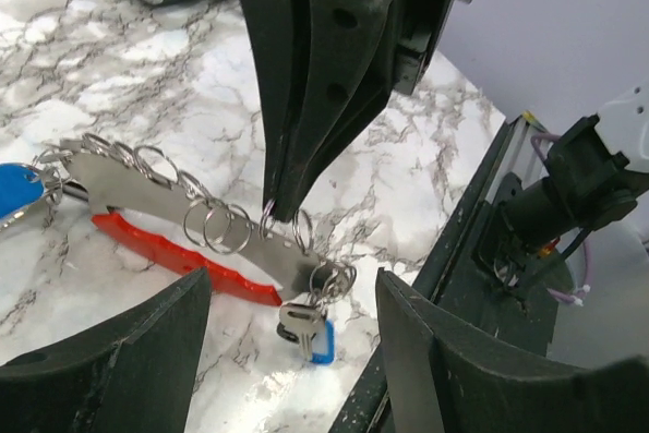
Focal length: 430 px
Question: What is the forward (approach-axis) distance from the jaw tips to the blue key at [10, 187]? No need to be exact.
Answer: 0.07m

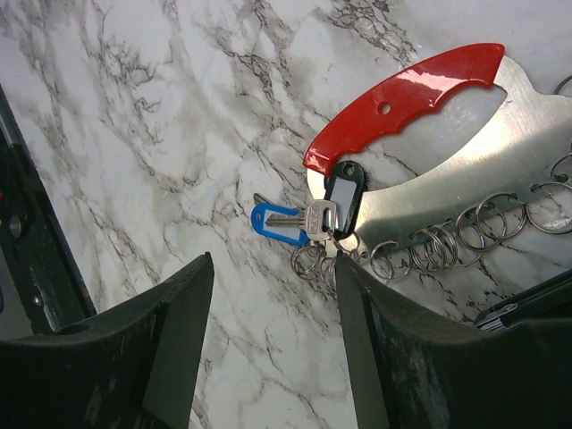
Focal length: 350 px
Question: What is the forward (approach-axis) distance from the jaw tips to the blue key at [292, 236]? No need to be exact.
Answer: 0.06m

